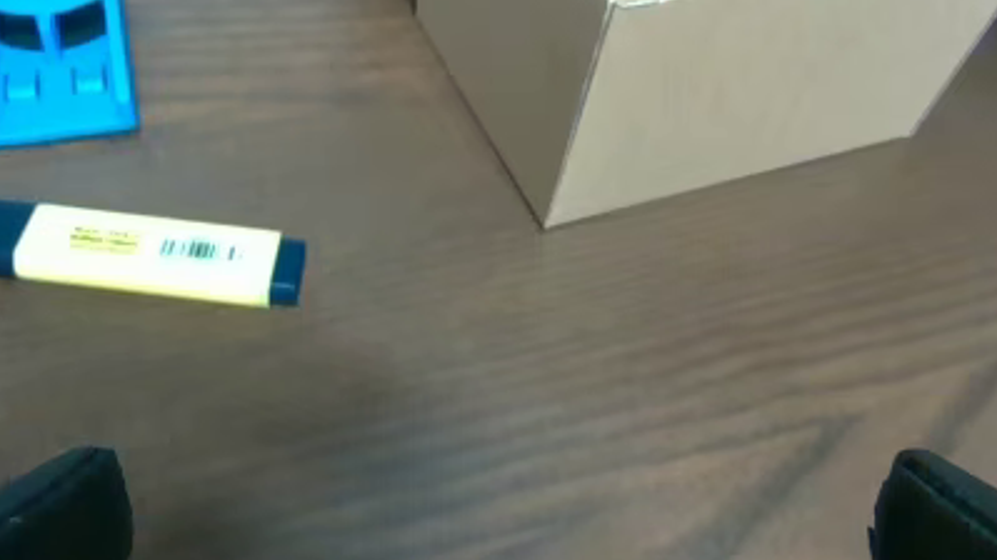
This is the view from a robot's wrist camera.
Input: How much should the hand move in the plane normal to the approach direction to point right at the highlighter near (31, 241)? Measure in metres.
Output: left 0.137 / down 0.042
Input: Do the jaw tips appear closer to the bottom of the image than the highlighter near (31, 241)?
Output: yes
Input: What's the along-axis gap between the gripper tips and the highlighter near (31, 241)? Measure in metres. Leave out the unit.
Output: 0.138
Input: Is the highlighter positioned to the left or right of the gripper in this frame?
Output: left
